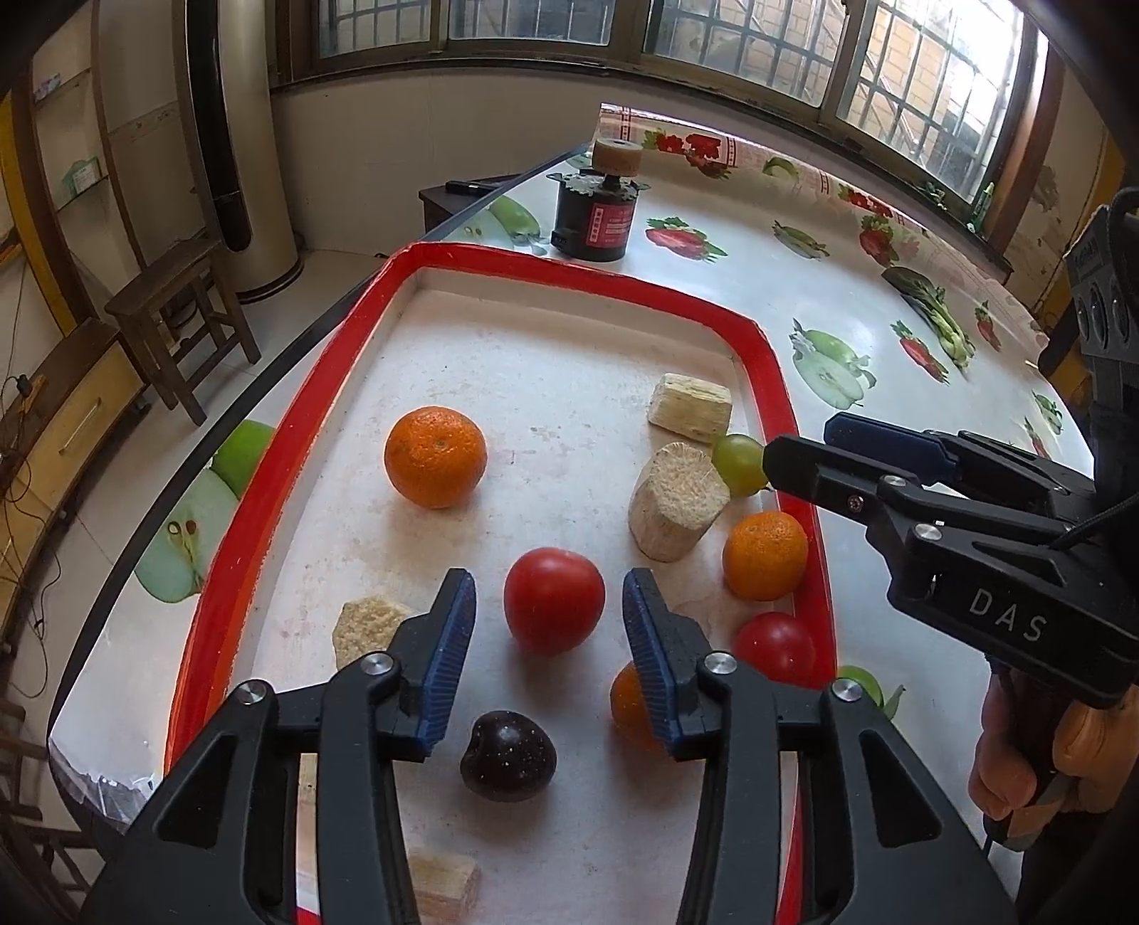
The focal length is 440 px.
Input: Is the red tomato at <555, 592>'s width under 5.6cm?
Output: yep
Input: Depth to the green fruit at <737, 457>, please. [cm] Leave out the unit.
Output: 17.6
